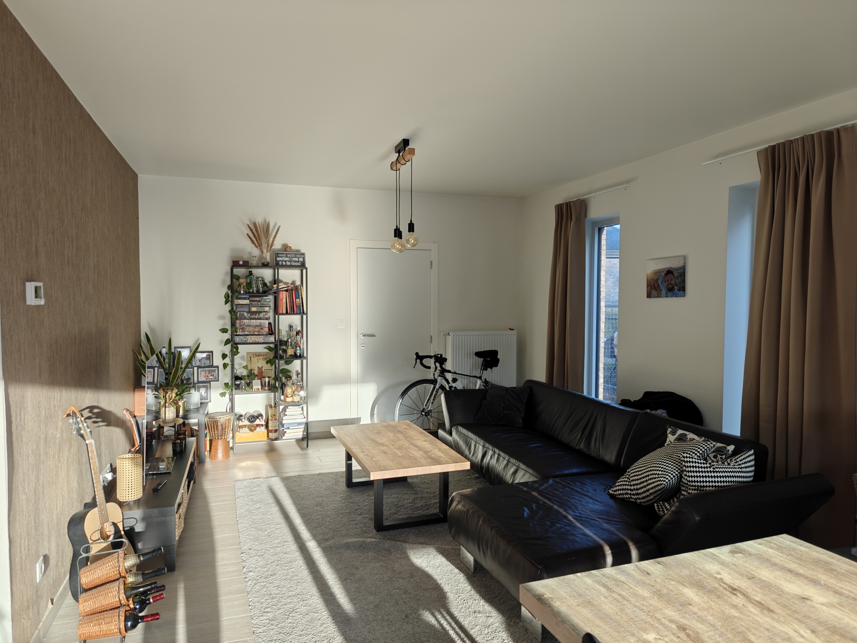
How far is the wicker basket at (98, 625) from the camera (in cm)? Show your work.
Edges: (78, 626), (124, 621)
Actual size ≈ 19.5 cm
Apparent size = sqrt((124 - 78)^2 + (626 - 621)^2) = 46 px
Focal length ≈ 570 px
Distance = focal length * actual size / apparent size = 570 * 19.5 / 46 = 241.6 cm
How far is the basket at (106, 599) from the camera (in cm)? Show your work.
Edges: (78, 605), (124, 591)
Actual size ≈ 20.2 cm
Apparent size = sqrt((124 - 78)^2 + (605 - 591)^2) = 48 px
Distance = focal length * actual size / apparent size = 570 * 20.2 / 48 = 239.9 cm
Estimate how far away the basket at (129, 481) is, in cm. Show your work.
Edges: (128, 453), (129, 501)
Actual size ≈ 26.5 cm
Apparent size = sqrt((129 - 128)^2 + (501 - 453)^2) = 48 px
Distance = focal length * actual size / apparent size = 570 * 26.5 / 48 = 314.7 cm
